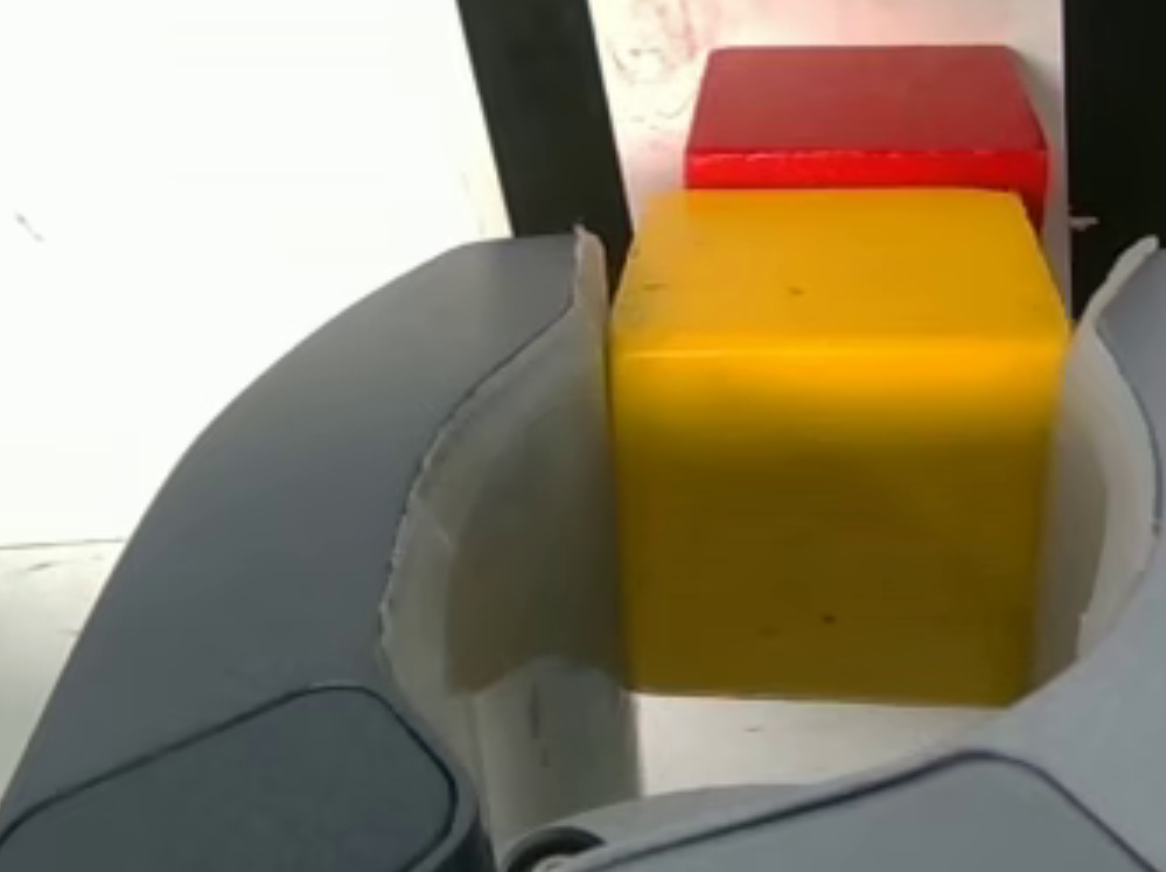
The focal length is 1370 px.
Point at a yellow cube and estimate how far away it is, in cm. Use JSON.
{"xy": [831, 355], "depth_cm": 11.4}
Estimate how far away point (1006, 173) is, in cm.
14.9
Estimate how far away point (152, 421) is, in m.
0.232
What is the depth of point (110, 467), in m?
0.238
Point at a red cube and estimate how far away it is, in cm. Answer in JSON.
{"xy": [782, 113], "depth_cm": 16.2}
